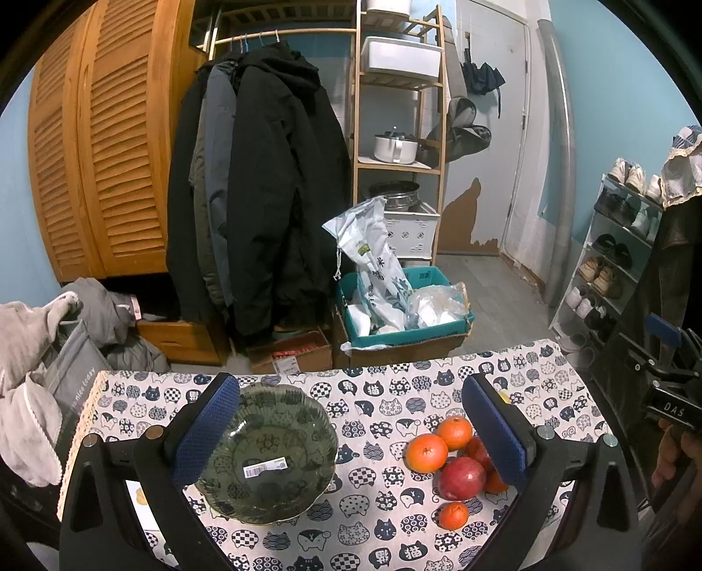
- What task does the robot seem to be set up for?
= It seems to be set up to pick up fruit and put it in a bowl.
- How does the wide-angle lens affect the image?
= Curved distortion and dark corners
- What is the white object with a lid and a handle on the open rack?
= A cooking pot
- What's the z-distance of the red apple at 462,479 from the camera? In mm, please. A rough figure will do.
= 291
- Please tell me the depth of the cat-print tablecloth at 377,518 as seen from the camera. In mm, please. A rough figure will do.
= 278
